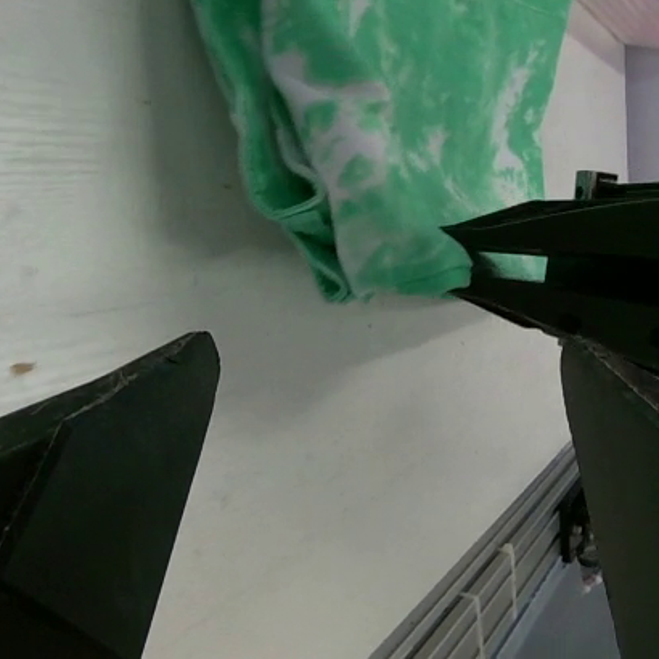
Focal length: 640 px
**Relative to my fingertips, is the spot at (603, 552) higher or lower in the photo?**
Lower.

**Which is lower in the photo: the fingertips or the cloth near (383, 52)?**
The fingertips.

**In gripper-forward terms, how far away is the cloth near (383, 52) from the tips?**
0.18m.

